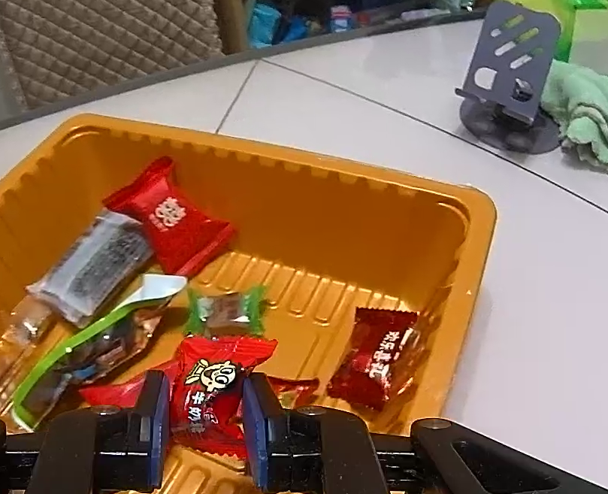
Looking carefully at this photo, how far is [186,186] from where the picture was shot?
1.081 feet

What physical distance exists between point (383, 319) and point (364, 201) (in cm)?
6.1

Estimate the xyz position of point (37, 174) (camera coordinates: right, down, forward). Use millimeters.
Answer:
(-163, -46, 317)

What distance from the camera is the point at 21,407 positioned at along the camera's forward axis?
0.745ft

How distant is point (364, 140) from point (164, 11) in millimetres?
741

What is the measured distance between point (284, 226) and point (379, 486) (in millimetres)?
248

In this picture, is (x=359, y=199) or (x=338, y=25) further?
(x=338, y=25)

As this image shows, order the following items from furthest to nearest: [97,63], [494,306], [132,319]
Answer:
[97,63]
[494,306]
[132,319]

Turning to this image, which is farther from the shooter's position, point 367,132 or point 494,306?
point 367,132

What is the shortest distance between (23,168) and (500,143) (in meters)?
0.334

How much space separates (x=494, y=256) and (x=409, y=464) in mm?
259

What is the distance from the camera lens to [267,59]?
20.23 inches

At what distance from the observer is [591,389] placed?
26.2cm

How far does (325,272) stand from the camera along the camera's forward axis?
1.048ft

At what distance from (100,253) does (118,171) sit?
0.064 meters

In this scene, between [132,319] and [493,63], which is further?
[493,63]

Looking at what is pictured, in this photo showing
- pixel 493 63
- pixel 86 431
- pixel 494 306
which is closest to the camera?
pixel 86 431

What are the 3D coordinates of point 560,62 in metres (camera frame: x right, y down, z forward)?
(0.224, -0.153, 0.426)

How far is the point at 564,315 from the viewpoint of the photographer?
295mm

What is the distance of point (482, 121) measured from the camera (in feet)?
1.381

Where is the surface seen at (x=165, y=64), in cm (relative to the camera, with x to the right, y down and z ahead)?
(-26.6, -36.5, 105.1)

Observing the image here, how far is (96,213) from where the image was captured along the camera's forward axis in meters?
0.360

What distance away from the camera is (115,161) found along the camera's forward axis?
0.344 meters
